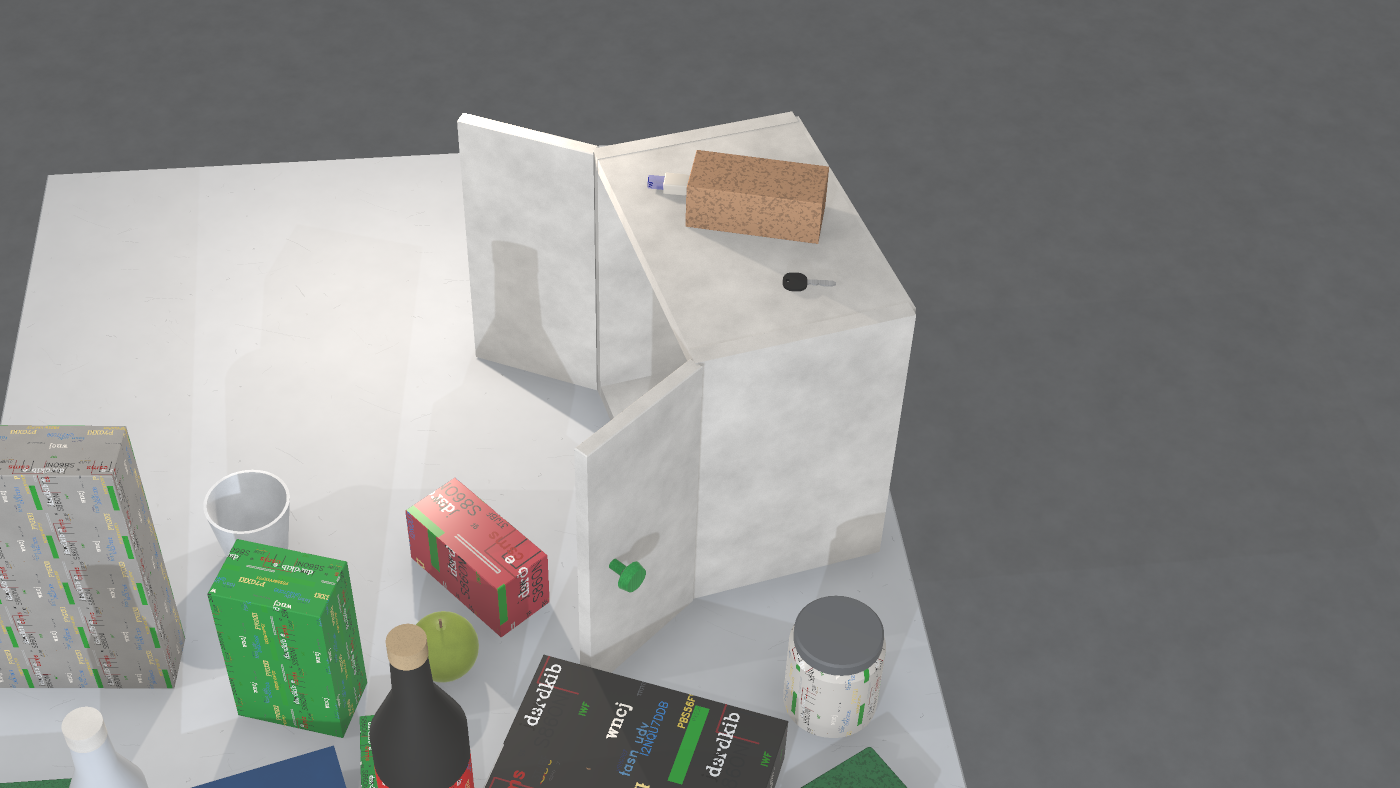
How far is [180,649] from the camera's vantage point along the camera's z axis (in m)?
1.707

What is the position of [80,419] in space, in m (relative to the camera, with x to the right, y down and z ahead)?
(-0.640, 0.026, 1.916)

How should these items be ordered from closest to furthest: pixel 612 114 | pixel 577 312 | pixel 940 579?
1. pixel 577 312
2. pixel 940 579
3. pixel 612 114

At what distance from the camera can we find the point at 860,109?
3.736 meters

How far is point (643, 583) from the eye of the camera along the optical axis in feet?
5.469

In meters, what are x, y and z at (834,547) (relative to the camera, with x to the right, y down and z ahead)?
(0.130, 0.148, 1.794)

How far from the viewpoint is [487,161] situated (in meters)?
1.791

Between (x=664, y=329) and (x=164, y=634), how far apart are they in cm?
58.8

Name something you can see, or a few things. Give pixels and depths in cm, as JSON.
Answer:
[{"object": "box", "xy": [756, 196], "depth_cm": 162.9}]

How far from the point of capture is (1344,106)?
3.791 metres

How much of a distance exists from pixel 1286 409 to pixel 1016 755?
2.937 feet

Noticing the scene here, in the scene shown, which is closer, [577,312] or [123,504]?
[123,504]

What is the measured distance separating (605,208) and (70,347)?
63.5cm

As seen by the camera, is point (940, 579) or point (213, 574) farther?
point (940, 579)

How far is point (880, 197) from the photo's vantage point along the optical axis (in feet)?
11.626

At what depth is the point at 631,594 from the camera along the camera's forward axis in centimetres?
165.9

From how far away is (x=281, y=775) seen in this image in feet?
5.180

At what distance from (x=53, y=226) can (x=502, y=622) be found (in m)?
0.797
